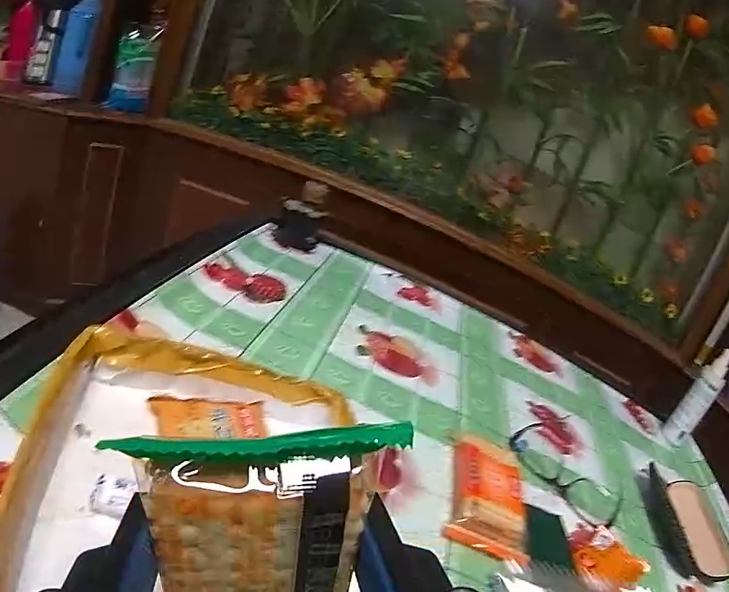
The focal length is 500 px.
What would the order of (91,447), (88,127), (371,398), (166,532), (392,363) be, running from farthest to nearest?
(88,127) > (392,363) > (371,398) > (91,447) > (166,532)

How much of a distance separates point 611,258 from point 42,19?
204.1 cm

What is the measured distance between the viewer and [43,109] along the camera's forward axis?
3.878 ft

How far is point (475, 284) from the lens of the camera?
1.42 m

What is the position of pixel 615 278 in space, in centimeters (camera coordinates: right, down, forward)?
(79.5, -8.1, 144.5)

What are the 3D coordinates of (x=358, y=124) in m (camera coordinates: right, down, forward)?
(0.000, -0.486, 1.376)

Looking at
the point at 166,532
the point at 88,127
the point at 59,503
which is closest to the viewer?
the point at 166,532

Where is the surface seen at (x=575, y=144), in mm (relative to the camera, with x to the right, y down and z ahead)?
(635, -456, 1351)

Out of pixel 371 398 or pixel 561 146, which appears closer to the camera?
pixel 371 398

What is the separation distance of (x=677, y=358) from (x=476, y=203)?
2.688 ft

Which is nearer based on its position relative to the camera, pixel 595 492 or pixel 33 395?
pixel 33 395

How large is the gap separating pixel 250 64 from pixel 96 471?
1.38 metres

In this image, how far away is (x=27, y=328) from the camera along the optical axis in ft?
1.06

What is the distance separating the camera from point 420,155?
1.41 metres

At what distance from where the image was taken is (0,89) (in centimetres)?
123.5

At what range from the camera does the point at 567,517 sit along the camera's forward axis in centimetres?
40.1

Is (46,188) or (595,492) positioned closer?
(595,492)

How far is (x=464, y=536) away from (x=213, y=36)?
1.49 metres

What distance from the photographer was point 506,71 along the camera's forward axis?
1282 mm

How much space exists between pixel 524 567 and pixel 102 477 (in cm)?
29.0

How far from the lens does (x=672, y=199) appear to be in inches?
53.50

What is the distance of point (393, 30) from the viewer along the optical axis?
4.168 ft

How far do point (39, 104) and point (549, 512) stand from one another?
1550mm
